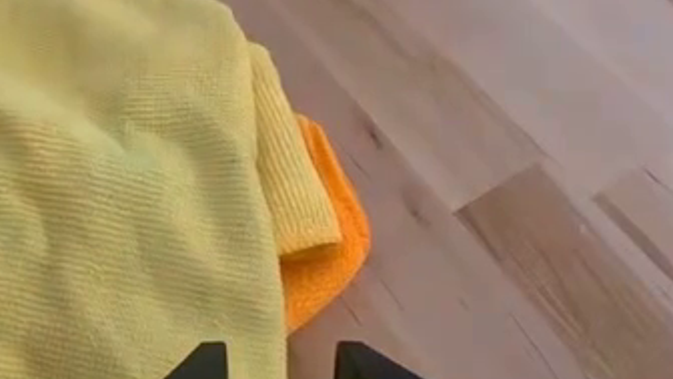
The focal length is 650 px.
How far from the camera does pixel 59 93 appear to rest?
208 mm

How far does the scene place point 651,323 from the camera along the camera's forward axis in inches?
8.94

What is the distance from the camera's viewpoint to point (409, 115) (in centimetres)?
26.8

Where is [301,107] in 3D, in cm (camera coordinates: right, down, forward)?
(-1.5, -3.3, 26.8)

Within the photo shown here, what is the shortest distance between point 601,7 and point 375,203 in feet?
0.444

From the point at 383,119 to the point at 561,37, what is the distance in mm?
84

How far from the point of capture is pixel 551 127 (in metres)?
0.267

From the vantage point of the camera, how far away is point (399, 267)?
0.233 metres

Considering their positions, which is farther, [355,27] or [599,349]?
[355,27]

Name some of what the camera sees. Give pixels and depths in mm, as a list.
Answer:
- spread yellow towel [37, 239]: 171 mm

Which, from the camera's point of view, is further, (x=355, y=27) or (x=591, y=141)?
(x=355, y=27)

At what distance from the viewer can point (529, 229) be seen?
24.4cm

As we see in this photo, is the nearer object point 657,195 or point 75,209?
point 75,209

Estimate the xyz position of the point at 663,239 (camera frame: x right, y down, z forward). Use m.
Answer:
(0.111, 0.018, 0.244)

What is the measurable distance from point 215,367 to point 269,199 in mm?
112

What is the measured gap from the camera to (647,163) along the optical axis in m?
0.260

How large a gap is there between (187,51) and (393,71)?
0.314 feet

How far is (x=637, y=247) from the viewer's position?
242 millimetres
